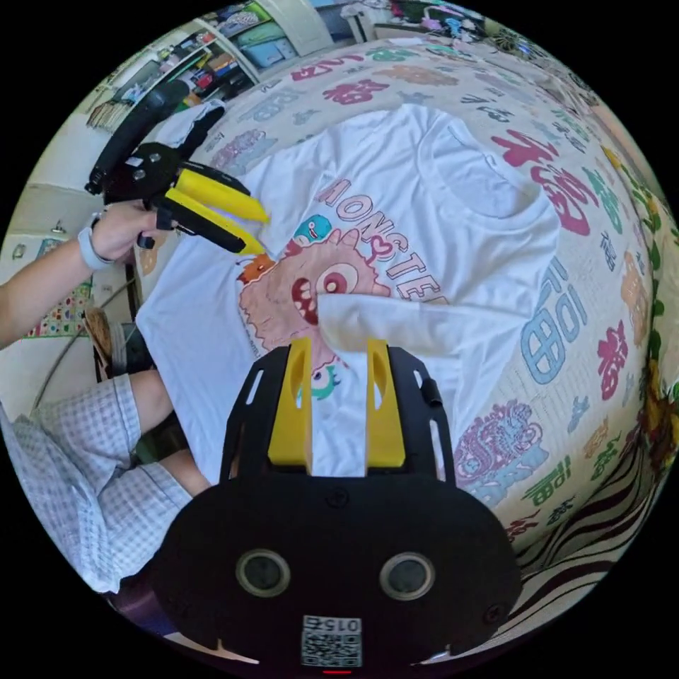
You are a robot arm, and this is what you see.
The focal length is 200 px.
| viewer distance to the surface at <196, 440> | 29 cm |
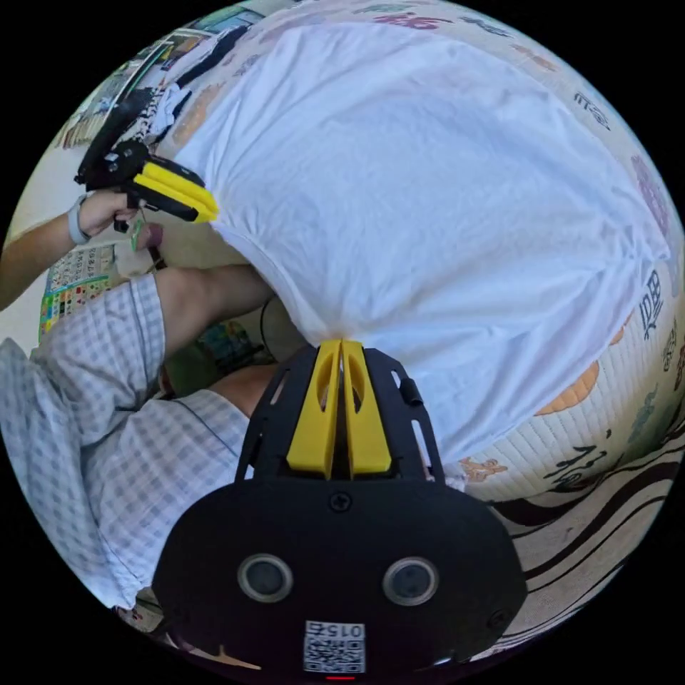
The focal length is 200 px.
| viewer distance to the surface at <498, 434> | 14 cm |
